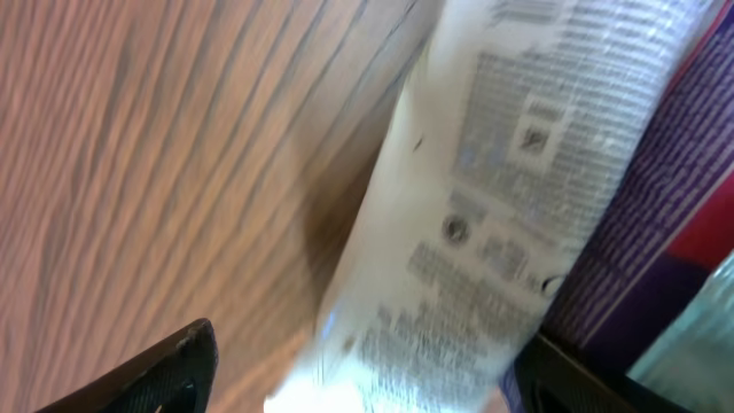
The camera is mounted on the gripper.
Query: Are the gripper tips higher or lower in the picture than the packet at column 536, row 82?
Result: Lower
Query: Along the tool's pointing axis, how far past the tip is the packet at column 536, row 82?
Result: 13 millimetres
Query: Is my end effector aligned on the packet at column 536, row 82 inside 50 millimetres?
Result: No
